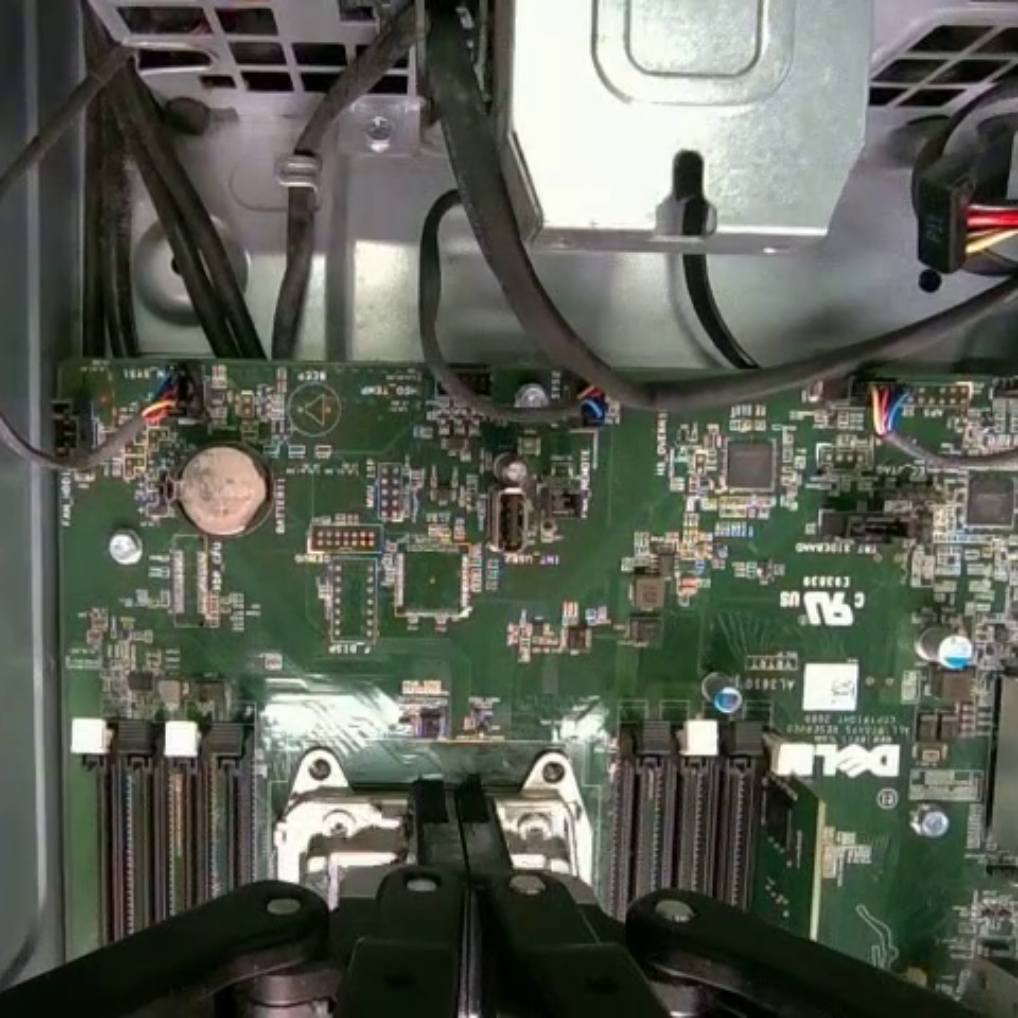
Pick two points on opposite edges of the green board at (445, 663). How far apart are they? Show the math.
Real size ≈ 22.5 cm
Edges: (61, 640), (993, 696)
Size in the image = √((993 - 61)² + (696 - 640)²) = 934 px
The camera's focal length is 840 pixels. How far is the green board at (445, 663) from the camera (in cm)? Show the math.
Depth = focal length · real size / size in the image = 840 · 22.5 / 934 = 20.2 cm
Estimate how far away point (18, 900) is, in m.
0.186
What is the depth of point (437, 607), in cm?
19.9
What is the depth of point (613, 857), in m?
0.202
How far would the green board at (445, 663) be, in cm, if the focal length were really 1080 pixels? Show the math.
Depth = focal length · real size / size in the image = 1080 · 22.5 / 934 = 26.0 cm
